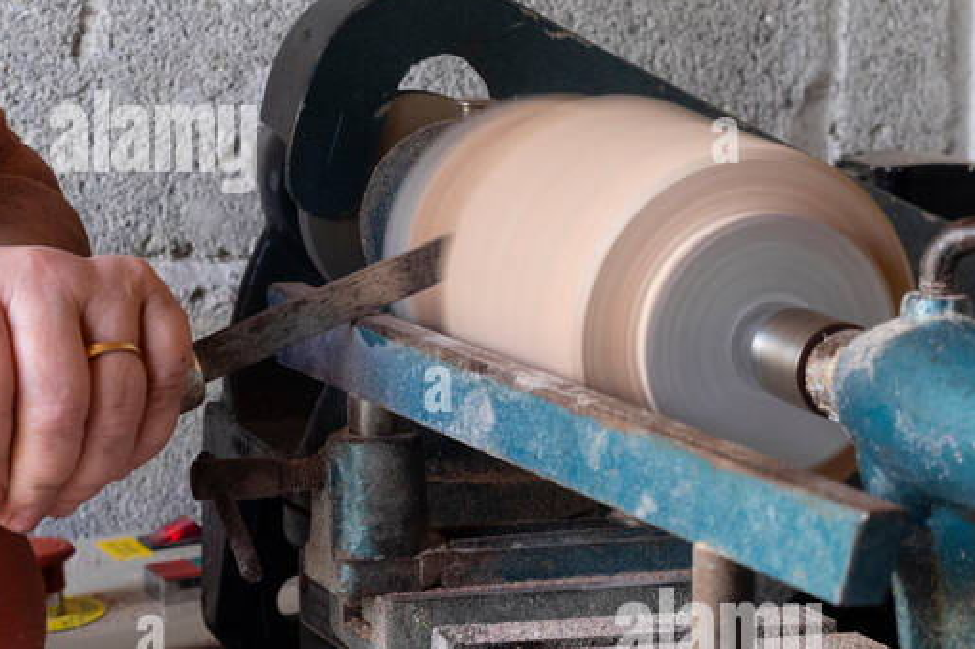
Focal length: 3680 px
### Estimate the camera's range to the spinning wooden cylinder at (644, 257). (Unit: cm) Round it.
130 cm

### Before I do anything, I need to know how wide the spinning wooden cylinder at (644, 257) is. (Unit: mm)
104 mm

